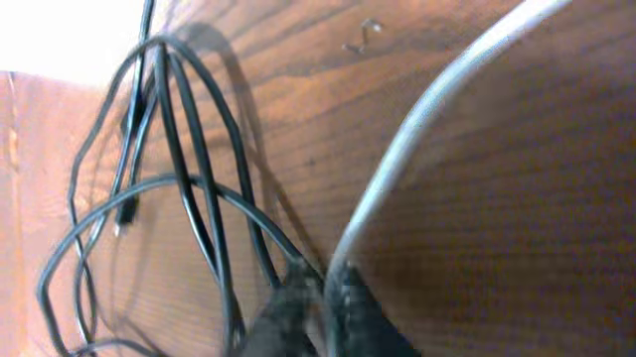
Seen from the camera, which is farther off, the spot at pixel 104,300 or the spot at pixel 590,281?
A. the spot at pixel 590,281
B. the spot at pixel 104,300
Answer: B. the spot at pixel 104,300
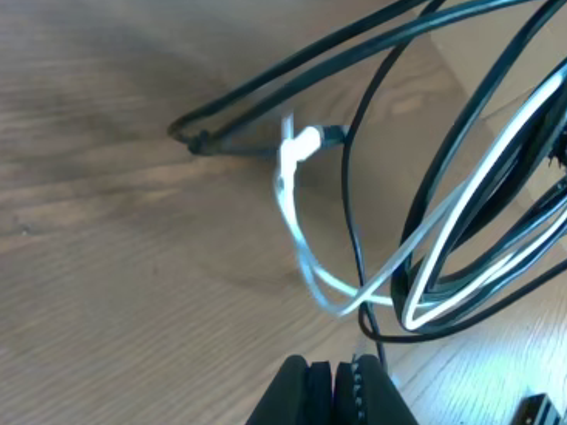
Seen from the camera, which is farther off, the spot at pixel 153,59 or the spot at pixel 252,51?
A. the spot at pixel 252,51
B. the spot at pixel 153,59
Answer: A. the spot at pixel 252,51
